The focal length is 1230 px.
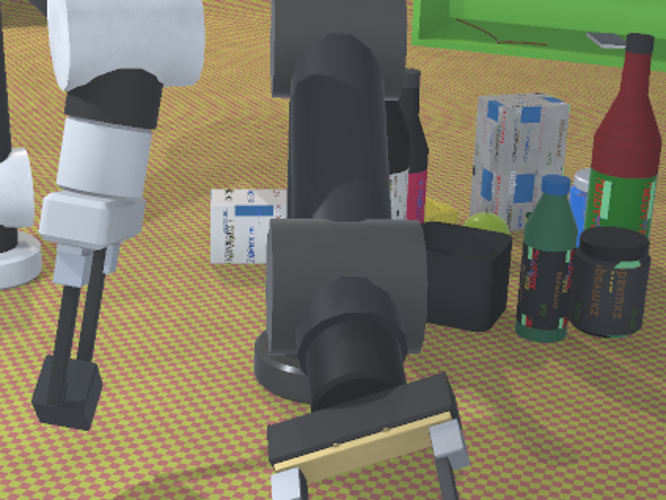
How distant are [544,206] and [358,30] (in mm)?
335

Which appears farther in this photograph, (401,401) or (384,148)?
(384,148)

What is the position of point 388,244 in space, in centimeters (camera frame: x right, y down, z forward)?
(4.0, -0.4, 88.3)

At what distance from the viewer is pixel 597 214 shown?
137.9 cm

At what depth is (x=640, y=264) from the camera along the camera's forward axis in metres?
1.283

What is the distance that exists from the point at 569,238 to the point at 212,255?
1.447ft

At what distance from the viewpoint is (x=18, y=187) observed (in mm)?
1361

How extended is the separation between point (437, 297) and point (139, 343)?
0.316m

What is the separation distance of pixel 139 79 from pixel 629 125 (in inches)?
25.17

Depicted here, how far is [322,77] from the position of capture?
99.4cm

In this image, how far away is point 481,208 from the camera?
5.363 feet

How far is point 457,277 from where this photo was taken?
130.2cm

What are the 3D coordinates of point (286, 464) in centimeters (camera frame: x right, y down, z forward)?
(-3.0, 13.8, 79.5)

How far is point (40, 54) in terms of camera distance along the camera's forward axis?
251.9cm

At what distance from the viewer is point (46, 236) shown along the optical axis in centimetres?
87.8
